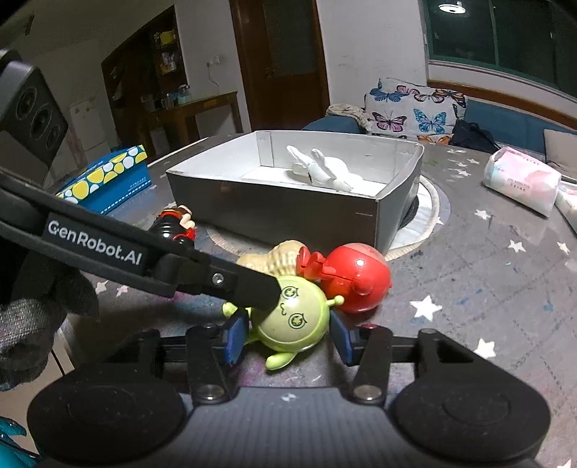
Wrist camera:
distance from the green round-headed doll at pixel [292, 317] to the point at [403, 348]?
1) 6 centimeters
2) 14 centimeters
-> 1
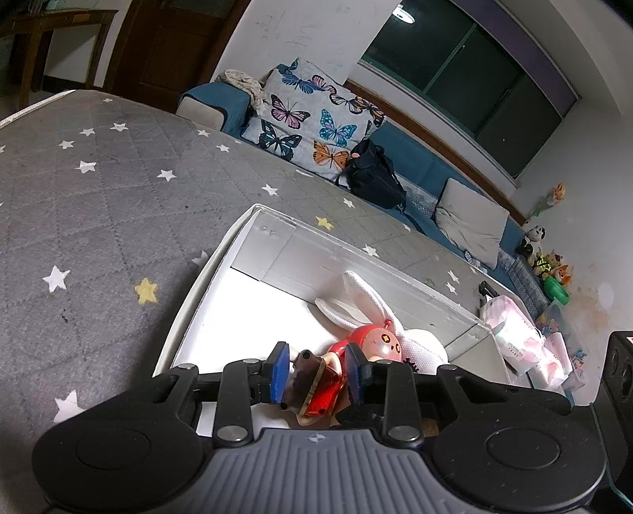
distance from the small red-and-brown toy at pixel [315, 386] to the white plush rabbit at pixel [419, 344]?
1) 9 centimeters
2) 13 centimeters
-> 2
